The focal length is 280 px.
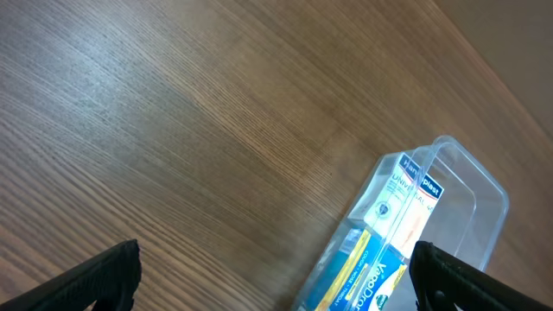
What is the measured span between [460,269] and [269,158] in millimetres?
272

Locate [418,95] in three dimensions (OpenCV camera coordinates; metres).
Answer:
(0.217, -0.094, 0.429)

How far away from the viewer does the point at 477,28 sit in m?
0.45

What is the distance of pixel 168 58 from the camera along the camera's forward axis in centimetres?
30.6

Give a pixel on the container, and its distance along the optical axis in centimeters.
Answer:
[484,203], 34.1 centimeters

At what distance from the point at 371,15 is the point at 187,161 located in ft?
1.10

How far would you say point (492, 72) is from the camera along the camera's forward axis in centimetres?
49.4

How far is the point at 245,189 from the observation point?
12.73 inches

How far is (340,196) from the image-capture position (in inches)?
14.42

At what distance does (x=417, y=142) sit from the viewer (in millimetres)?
420

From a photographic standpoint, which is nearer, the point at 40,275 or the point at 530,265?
the point at 40,275

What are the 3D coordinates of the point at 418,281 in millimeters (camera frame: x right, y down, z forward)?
(46, 40, 90)

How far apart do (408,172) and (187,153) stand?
0.26 m

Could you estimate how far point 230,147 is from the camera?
0.32m

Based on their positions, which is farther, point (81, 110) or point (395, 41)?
point (395, 41)

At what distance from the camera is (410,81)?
16.77 inches

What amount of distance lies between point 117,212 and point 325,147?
247 mm

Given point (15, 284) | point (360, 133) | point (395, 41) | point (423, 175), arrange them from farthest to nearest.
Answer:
point (395, 41) → point (360, 133) → point (423, 175) → point (15, 284)
